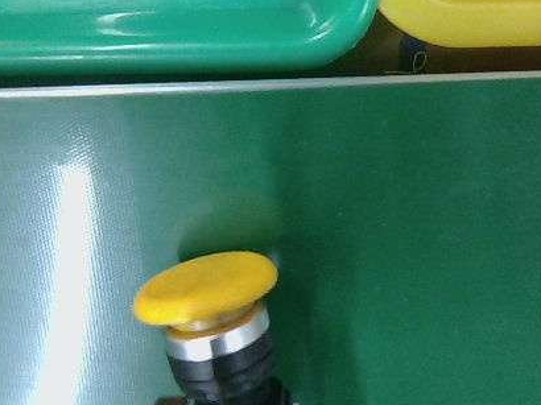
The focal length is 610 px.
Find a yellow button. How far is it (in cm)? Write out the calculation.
Position in the image: (209, 286)
Edge pixels: (133, 308), (275, 267)
Apparent size = sqrt((275 - 133)**2 + (308 - 267)**2) = 148 px
Real size ~ 3.9 cm
Distance = focal length * real size / apparent size = 610 * 3.9 / 148 = 16.1 cm
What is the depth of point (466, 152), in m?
0.176
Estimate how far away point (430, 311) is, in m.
0.188
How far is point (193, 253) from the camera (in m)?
0.183
